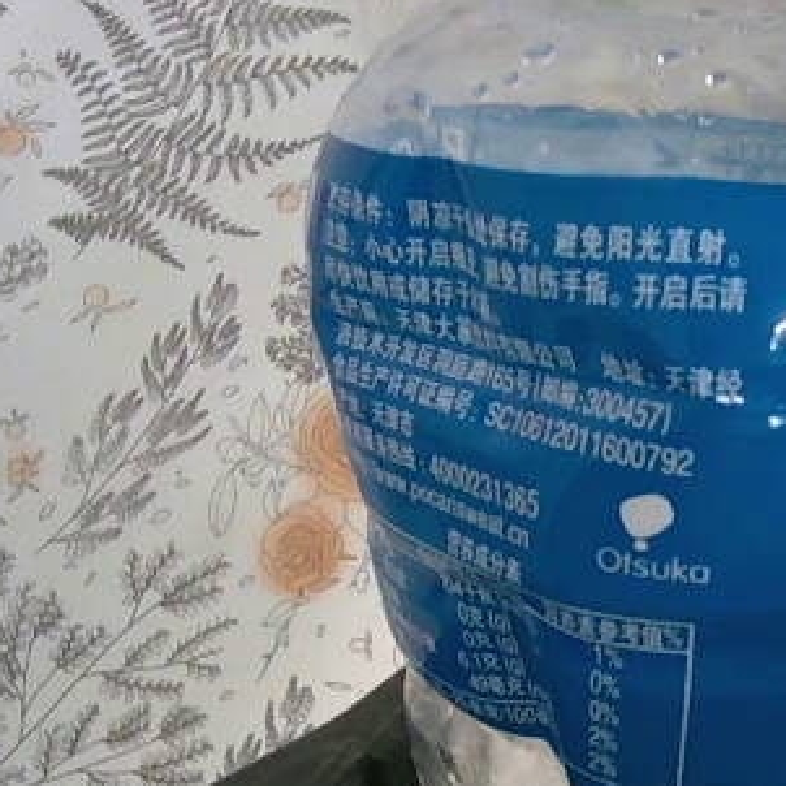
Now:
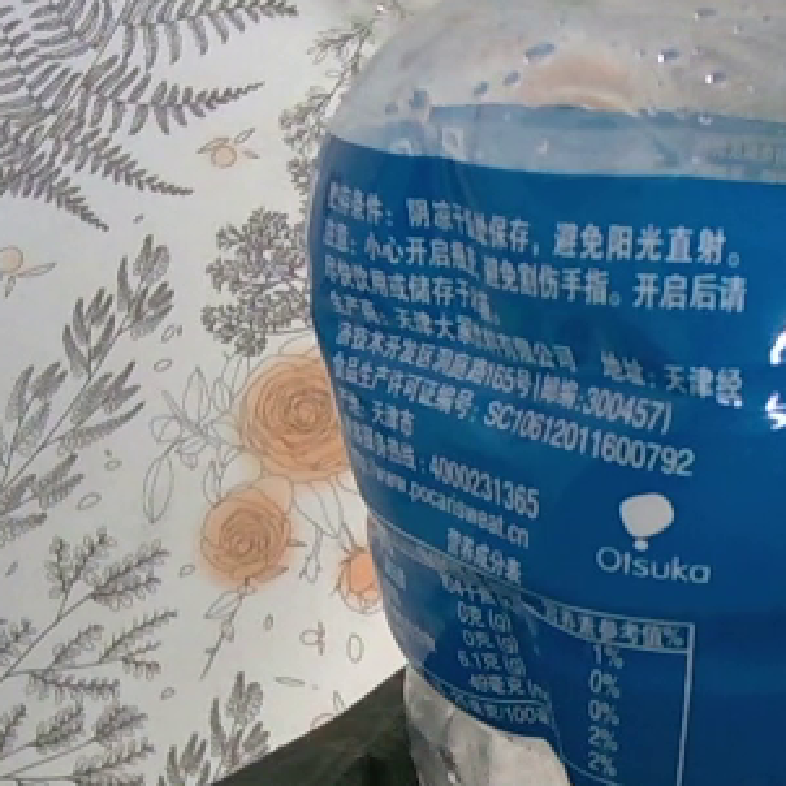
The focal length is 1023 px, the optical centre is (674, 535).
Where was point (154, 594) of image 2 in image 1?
[217, 603]
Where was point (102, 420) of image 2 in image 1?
[174, 442]
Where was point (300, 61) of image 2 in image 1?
hidden
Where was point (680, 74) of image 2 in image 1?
moved
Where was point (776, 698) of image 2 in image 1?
moved
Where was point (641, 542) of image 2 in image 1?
moved
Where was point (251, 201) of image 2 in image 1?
hidden
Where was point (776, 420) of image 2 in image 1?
moved
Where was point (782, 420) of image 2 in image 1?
moved
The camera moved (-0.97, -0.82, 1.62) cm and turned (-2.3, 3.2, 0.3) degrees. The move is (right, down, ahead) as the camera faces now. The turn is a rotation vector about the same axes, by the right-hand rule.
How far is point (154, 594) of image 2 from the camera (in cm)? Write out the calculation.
Match in image 1: (217, 603)
Lens distortion: small
Corrected for the turn = (217, 603) rotated by (2.3, -3.2, -0.3) degrees = (148, 566)
Parallax in y = 566 - 594 = -28 px
Pixels from centre = 566 - 535 = 31 px
Depth = (focal length * move down - pixels from centre * move ahead) / parallax = (1023 * (-0.82) - 31 * 1.62) / (-28) = (-838.86 - 50.22) / (-28) = -889.08 / (-28) = 31.8 cm
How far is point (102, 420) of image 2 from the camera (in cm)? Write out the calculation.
Match in image 1: (174, 442)
Lens distortion: small
Corrected for the turn = (174, 442) rotated by (2.3, -3.2, -0.3) degrees = (98, 400)
Parallax in y = 400 - 420 = -20 px
Pixels from centre = 400 - 535 = -135 px
Depth = (focal length * move down - pixels from centre * move ahead) / parallax = (1023 * (-0.82) - (-135) * 1.62) / (-20) = (-838.86 - (-218.7)) / (-20) = -620.16 / (-20) = 31.0 cm
